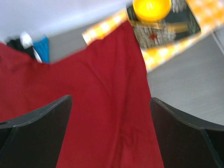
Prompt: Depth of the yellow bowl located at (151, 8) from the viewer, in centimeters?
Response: I'd say 42.7 centimeters.

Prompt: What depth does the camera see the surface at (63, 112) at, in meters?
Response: The camera is 0.125 meters from the surface at (63, 112).

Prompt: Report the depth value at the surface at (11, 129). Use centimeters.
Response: The surface at (11, 129) sits about 6.2 centimeters away.

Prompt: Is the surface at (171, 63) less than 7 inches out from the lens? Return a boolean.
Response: false

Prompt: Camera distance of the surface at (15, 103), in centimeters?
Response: It's about 41.6 centimeters away.

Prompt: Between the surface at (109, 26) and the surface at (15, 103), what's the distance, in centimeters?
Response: I get 39.5 centimeters.

